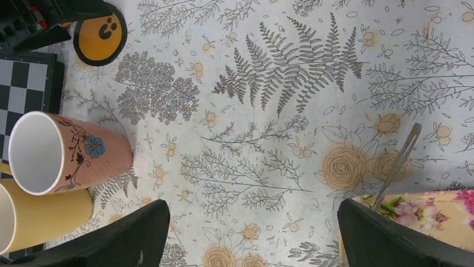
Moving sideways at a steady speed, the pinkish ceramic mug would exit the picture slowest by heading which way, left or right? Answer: right
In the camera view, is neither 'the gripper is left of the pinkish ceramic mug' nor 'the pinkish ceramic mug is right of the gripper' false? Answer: no
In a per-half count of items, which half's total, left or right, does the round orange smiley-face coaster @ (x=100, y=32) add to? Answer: left
